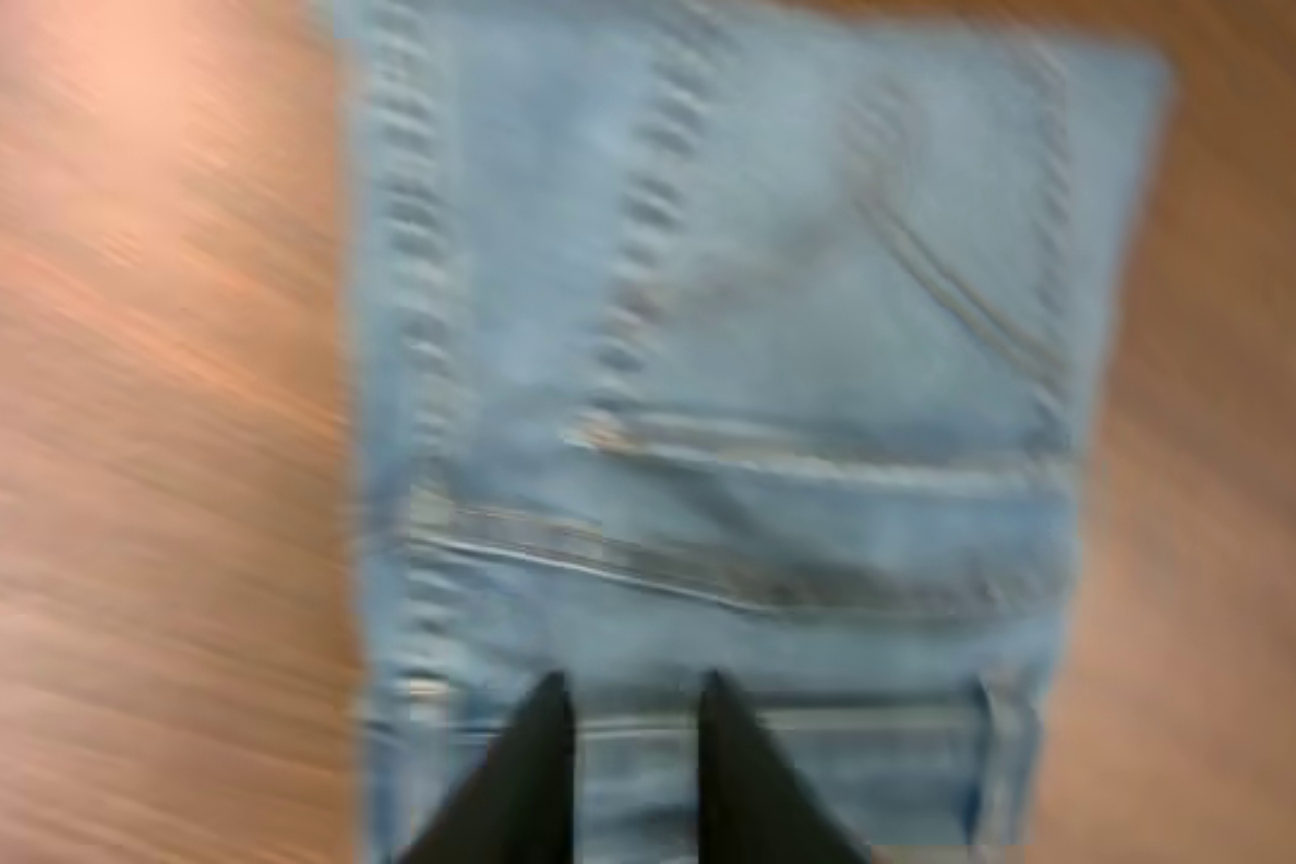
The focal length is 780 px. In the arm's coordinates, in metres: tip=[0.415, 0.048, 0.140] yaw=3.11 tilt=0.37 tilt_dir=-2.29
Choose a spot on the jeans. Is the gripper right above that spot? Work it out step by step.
Jeans: at (740, 361)
Where the gripper would land: (520, 457)
Gap right in the image ≈ 0.072 m
Gap up in the image ≈ 0.029 m
Image right, in the arm's axes = (cos(yaw), sin(yaw)) = (cos(3.11), sin(3.11)) = (-1.000, 0.032)
Image up, in the arm's axes = (-sin(yaw), cos(yaw)) = (-0.032, -1.000)
Move = gap right × image right + gap up × image up = 0.072 × (-1.000, 0.032) + 0.029 × (-0.032, -1.000) = (-0.073, -0.027) m
Target = tip + move = (0.415, 0.048) + (-0.073, -0.027) = (0.342, 0.021) m
Length of the move = √((-0.073)² + (-0.027)²) = 0.078 m
Lined up (within 0.02 m)? 0.078 ≥ 0.02, so no
